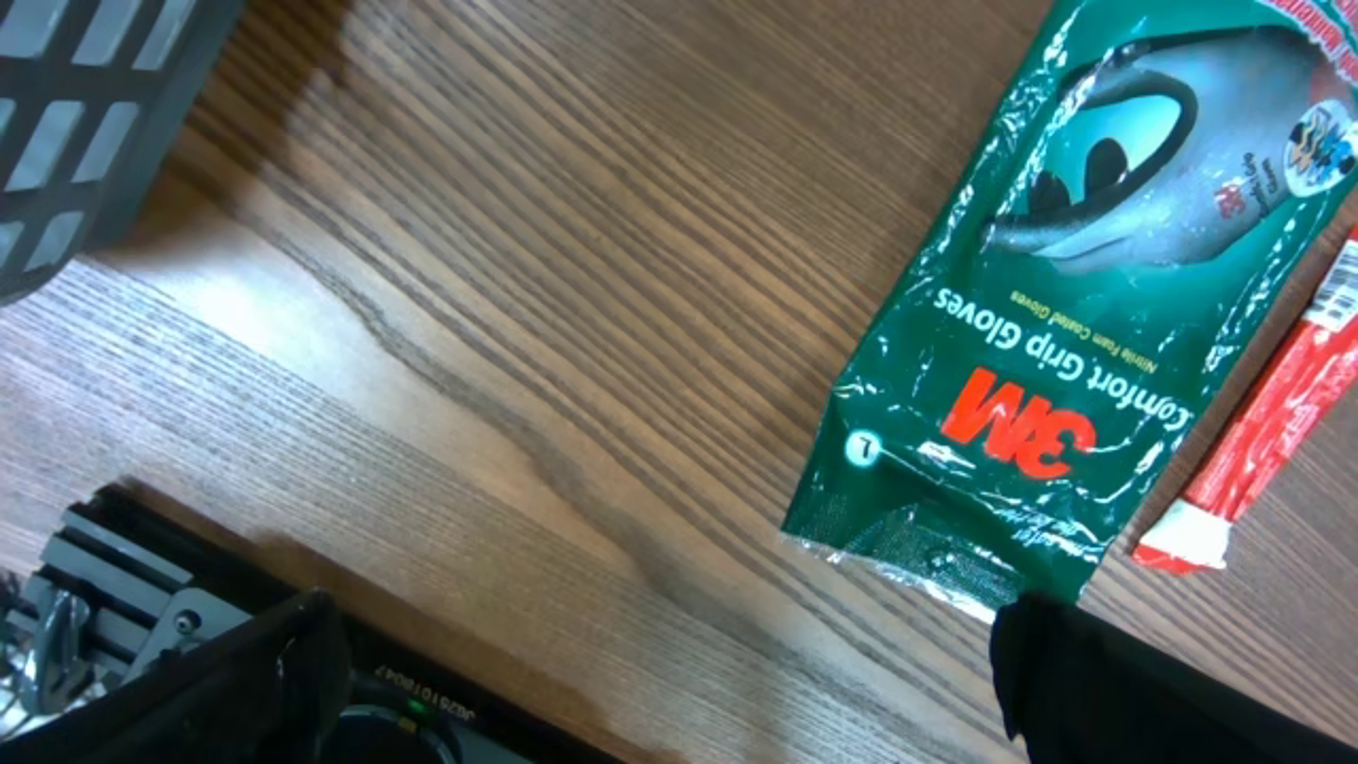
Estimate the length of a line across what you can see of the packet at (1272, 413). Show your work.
Actual size: about 2.9 cm
Edge pixels: (1248, 397), (1305, 436)
Size in pixels = sqrt((1305 - 1248)^2 + (436 - 397)^2) = 69 px
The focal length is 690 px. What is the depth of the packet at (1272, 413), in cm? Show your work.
Depth = focal length * actual size / size in pixels = 690 * 2.9 / 69 = 29.0 cm
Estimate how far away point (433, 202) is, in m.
0.247
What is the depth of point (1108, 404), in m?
0.259
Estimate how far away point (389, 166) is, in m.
0.243
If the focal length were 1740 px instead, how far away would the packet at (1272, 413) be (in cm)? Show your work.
Depth = focal length * actual size / size in pixels = 1740 * 2.9 / 69 = 73.1 cm
